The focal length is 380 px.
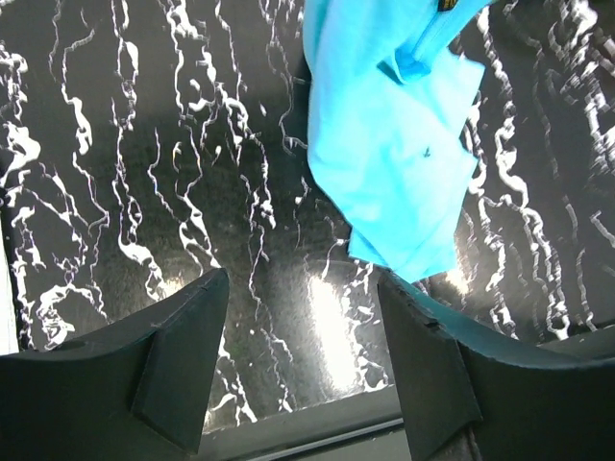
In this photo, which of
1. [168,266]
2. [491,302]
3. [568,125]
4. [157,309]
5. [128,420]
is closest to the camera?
[128,420]

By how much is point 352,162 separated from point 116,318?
0.840 feet

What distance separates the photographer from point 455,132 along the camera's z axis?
37.5 cm

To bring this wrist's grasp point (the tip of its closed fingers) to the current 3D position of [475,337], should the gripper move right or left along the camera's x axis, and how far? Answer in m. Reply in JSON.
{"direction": "right", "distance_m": 0.040}

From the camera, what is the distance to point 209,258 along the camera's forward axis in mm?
350

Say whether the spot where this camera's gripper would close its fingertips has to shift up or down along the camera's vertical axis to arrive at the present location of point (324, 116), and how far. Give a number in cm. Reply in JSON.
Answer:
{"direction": "up", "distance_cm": 12.1}

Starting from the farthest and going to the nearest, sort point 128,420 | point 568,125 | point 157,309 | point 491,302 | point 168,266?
point 568,125
point 491,302
point 168,266
point 157,309
point 128,420

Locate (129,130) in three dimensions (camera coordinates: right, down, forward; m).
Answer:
(-0.168, -0.097, 0.349)

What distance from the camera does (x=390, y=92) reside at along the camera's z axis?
0.338 m

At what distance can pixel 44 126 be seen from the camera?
0.339 m

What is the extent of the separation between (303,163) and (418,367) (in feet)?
0.940

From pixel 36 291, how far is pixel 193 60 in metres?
0.257

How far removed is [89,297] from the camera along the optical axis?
0.334 metres

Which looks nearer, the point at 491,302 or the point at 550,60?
the point at 491,302

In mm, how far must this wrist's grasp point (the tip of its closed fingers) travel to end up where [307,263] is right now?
213

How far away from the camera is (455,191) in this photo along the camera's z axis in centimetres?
36.9

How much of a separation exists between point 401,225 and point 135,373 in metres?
0.321

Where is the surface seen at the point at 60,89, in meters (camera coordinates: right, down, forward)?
(-0.230, -0.134, 0.343)

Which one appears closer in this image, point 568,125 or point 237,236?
point 237,236

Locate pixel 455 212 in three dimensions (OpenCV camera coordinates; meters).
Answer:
(0.144, -0.021, 0.367)

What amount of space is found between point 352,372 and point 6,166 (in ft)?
1.212

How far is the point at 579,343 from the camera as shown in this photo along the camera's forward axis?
39.5cm

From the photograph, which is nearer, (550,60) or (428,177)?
(428,177)

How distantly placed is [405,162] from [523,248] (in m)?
0.163

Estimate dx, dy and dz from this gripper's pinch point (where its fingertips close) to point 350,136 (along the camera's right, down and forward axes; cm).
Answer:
(3.9, -10.7, 18.9)

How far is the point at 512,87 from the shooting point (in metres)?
0.405

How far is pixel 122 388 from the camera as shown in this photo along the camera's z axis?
65 millimetres
